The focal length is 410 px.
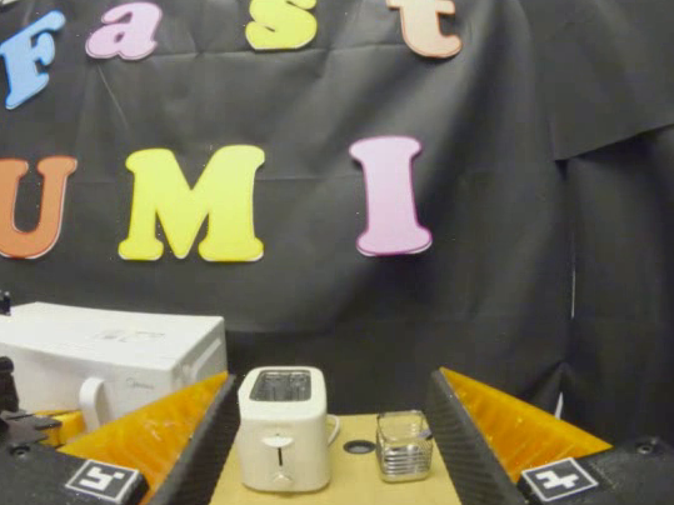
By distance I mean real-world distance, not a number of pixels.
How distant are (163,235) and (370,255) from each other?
0.470 metres

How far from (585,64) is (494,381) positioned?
84.5 centimetres

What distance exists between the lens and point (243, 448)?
1.493 ft

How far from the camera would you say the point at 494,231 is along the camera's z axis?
84.7 centimetres

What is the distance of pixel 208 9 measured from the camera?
874mm

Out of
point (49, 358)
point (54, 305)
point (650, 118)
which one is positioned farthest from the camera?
point (54, 305)

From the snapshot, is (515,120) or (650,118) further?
(515,120)

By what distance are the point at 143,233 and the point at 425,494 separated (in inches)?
31.96

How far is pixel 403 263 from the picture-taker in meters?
0.857

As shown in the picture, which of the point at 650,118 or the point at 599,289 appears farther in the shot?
the point at 599,289

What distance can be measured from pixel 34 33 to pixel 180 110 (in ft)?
2.089

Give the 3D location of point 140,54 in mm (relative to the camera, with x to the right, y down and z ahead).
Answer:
(-525, -593, 852)

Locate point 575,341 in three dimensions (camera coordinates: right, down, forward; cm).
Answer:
(54.1, 24.0, 77.3)

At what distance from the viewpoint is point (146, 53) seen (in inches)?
33.60

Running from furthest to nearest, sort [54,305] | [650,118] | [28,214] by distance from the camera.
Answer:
1. [28,214]
2. [54,305]
3. [650,118]

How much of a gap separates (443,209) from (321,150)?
31.1 centimetres

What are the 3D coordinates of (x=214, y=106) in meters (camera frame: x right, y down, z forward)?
(-0.297, -0.398, 0.881)

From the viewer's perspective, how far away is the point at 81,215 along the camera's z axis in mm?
821

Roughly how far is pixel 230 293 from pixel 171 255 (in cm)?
16.7

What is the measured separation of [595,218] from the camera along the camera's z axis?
71.9 centimetres

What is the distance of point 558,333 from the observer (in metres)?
0.815

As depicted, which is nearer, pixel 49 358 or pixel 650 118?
pixel 49 358

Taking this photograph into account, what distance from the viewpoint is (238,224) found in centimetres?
86.3
